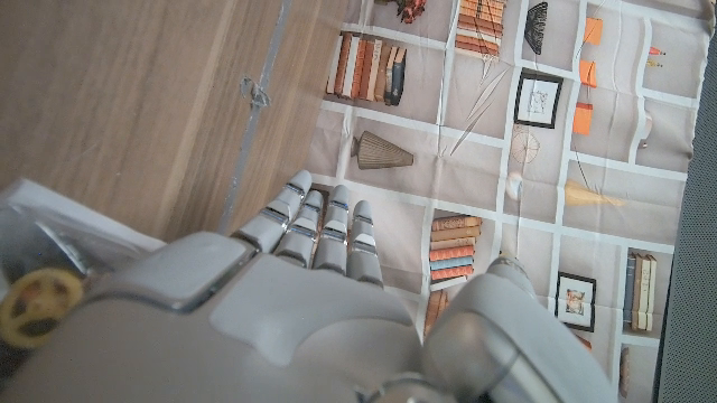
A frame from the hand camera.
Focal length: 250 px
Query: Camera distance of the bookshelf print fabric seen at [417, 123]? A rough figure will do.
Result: 549 mm
